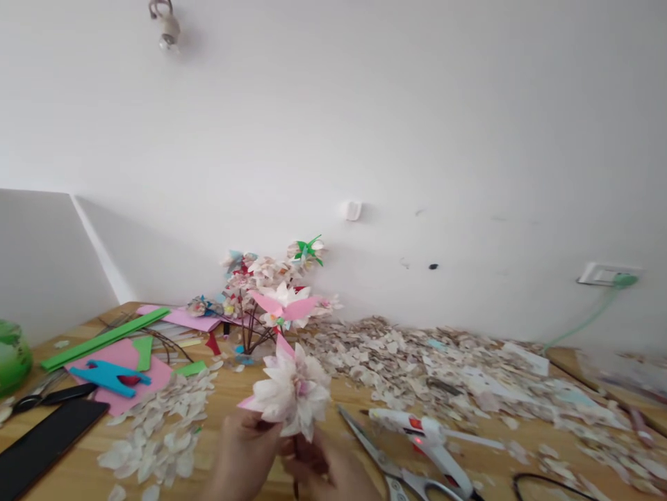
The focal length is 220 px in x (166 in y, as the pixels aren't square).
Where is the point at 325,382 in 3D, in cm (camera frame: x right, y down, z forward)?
(-1.0, 19.0, 24.3)

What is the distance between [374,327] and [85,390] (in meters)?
0.631

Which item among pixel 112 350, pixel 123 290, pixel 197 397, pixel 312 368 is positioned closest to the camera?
pixel 312 368

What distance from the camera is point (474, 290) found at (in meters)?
0.705

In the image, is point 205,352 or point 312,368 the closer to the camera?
point 312,368

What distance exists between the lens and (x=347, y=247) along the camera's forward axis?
0.596 meters

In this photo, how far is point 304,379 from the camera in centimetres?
22.1

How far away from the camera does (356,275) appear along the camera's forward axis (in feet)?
2.082

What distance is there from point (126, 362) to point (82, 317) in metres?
0.432

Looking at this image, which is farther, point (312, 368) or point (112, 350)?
point (112, 350)

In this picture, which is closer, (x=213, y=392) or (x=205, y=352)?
(x=213, y=392)

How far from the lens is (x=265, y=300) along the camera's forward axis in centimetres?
25.4

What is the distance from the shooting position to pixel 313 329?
0.623m

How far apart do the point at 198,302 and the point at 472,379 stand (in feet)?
2.182

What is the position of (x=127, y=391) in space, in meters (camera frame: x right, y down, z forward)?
(-0.347, 0.320, 0.313)

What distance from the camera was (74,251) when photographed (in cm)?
51.6

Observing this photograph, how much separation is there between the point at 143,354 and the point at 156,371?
0.067 metres

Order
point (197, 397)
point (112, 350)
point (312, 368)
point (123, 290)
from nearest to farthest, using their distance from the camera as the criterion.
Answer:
point (312, 368), point (197, 397), point (112, 350), point (123, 290)

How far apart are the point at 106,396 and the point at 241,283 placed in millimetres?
338

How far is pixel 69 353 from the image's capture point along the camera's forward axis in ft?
1.187

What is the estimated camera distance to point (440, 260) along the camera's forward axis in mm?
651

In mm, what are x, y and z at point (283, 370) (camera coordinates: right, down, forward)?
(-49, 156, 210)

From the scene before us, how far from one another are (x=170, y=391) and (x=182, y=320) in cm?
23.8
